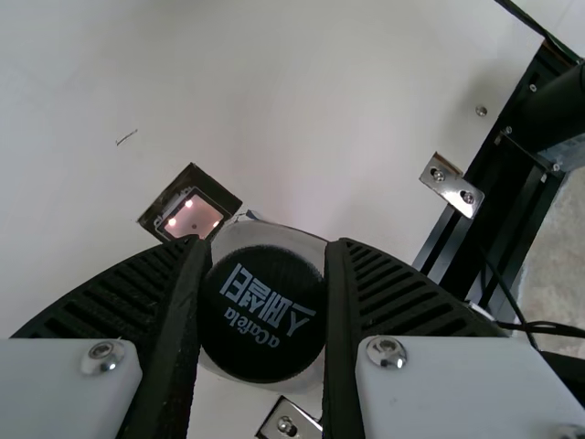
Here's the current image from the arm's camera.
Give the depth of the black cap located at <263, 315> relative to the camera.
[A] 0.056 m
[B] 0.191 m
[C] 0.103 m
[C]
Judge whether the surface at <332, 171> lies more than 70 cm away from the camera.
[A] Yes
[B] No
[B]
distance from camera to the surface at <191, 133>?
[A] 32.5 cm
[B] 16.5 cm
[A]
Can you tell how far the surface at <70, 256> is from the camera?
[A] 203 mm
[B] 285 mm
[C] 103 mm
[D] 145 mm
[B]
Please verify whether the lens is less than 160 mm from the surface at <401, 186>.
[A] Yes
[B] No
[B]
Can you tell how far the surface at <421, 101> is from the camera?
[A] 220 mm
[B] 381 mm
[B]
